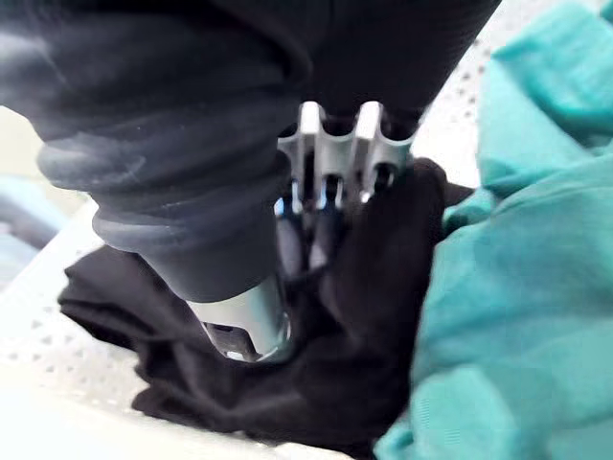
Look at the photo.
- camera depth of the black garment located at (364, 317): 9.9 centimetres
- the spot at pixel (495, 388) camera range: 6.7 centimetres
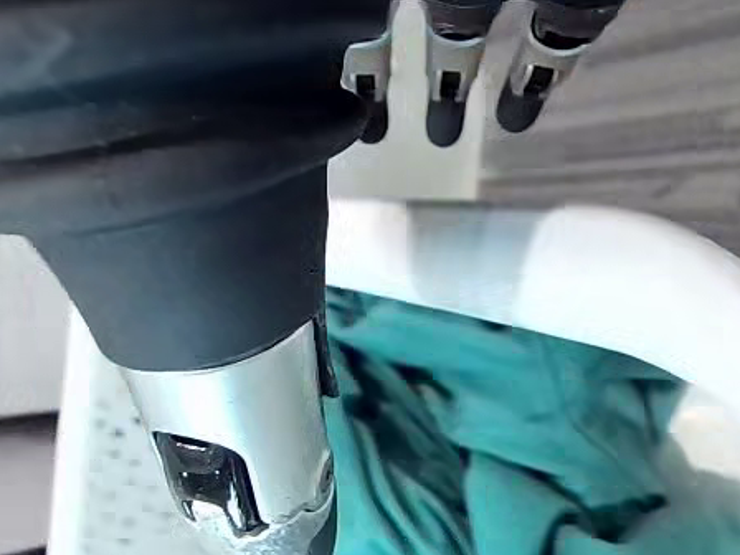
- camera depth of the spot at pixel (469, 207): 14.3 centimetres
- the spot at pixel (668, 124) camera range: 58.8 centimetres
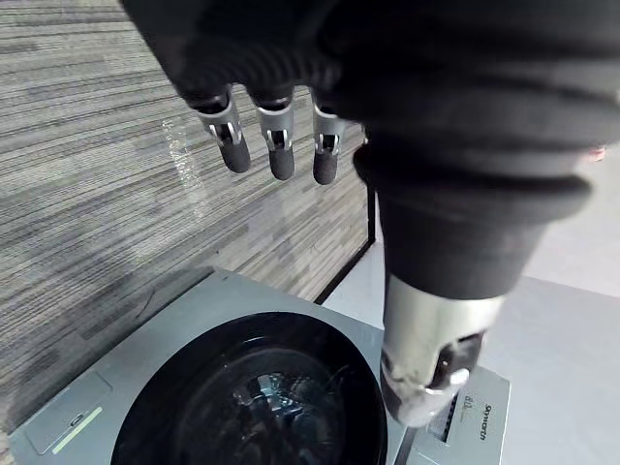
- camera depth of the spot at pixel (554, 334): 123.6 centimetres
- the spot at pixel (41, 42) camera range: 48.4 centimetres
